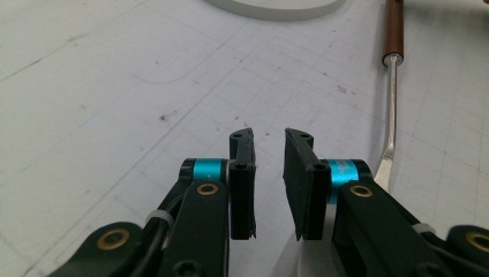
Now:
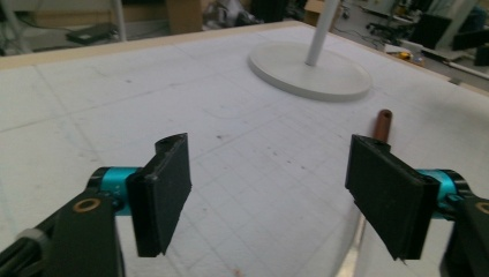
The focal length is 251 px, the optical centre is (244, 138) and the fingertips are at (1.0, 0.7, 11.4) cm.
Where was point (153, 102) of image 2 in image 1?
[49, 78]
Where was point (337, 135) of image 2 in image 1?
[321, 74]
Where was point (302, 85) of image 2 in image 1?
[262, 3]
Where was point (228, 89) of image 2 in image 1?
[161, 29]
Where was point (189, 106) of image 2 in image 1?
[108, 74]
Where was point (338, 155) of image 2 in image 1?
[328, 105]
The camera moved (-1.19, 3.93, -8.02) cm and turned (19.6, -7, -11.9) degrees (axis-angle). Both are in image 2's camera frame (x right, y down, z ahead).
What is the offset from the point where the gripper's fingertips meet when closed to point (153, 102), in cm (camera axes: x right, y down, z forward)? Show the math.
Match in image 1: (49, 78)
Lens distortion: small
With the camera's turn undone = (49, 78) rotated by (-19.6, 7, 11.9) degrees = (107, 134)
Shift in x = 107 − 153 = -46 px
Pixels from centre = 107 − 244 = -137 px
Depth = (focal length × move right − pixels from centre × move ahead) / shift = (251 × (-1.19) − (-137) × (-8.02)) / (-46) = (-298.69 − 1098.74) / (-46) = -1397.43 / (-46) = 30.4 cm
Right of the camera = (x − centre x) × depth / focal length = (153 − 244) × 30.4 / 251 = -11.0 cm
Down from the camera = (y − centre y) × depth / focal length = (102 − 138) × 30.4 / 251 = -4.4 cm
Offset = (right, down, depth) − fingertips = (-11.0, -4.4, 30.4) − (1.0, 0.7, 11.4) = (-12.0, -5.1, 19.0) cm
Between the fingers? no
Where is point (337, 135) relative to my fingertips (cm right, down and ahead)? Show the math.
Match in image 1: (321, 74)
Lens distortion: small
With the camera's turn undone = (321, 74) rotated by (-19.6, 7, 11.9) degrees = (357, 181)
Shift in y = 181 − 135 = 46 px
Pixels from centre = 181 − 138 = 43 px
Depth = (focal length × move down − pixels from centre × move ahead) / shift = (251 × 3.93 − 43 × (-8.02)) / 46 = (986.43 − (-344.86)) / 46 = 1331.29 / 46 = 28.9 cm
Right of the camera = (x − centre x) × depth / focal length = (337 − 244) × 28.9 / 251 = 10.7 cm
Down from the camera = (y − centre y) × depth / focal length = (135 − 138) × 28.9 / 251 = -0.3 cm
Offset = (right, down, depth) − fingertips = (10.7, -0.3, 28.9) − (1.0, 0.7, 11.4) = (9.7, -1.0, 17.5) cm
Between the fingers? no
